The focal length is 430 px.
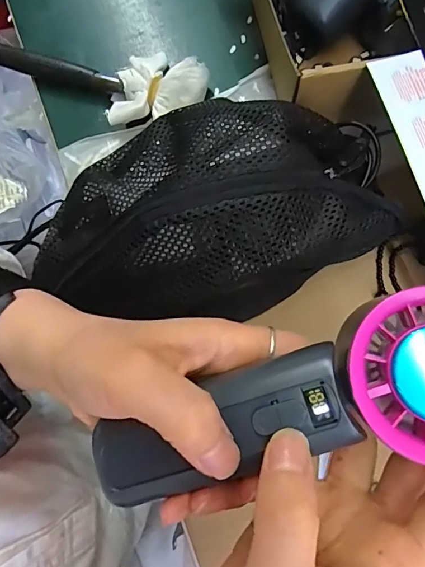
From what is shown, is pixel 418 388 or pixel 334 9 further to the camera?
pixel 334 9

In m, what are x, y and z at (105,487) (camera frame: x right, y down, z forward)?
(-0.041, 0.076, 0.173)

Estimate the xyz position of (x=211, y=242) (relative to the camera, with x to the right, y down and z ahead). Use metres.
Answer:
(-0.001, -0.030, 0.299)

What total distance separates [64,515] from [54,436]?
6.7 cm

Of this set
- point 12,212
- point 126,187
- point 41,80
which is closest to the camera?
point 126,187

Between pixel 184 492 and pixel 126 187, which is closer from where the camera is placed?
pixel 184 492

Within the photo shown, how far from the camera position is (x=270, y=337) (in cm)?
18.9

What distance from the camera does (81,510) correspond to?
0.936 feet

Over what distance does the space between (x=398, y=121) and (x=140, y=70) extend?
20.4 cm

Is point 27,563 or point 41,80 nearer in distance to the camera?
point 27,563

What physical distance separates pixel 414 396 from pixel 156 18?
0.377 metres

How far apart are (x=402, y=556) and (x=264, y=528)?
5.1 centimetres

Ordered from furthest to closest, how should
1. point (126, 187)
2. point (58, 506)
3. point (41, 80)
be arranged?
1. point (41, 80)
2. point (126, 187)
3. point (58, 506)

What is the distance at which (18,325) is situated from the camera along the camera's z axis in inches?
8.30

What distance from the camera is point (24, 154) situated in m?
0.646

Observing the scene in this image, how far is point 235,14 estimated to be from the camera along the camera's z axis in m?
0.365

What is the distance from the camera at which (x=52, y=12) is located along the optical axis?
38.1 cm

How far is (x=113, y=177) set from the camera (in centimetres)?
29.6

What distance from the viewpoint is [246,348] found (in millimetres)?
180

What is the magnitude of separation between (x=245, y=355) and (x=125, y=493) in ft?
0.228

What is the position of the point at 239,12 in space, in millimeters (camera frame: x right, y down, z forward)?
(24, -248, 363)

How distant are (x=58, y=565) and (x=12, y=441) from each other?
84mm

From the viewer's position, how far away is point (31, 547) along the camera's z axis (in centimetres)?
23.9
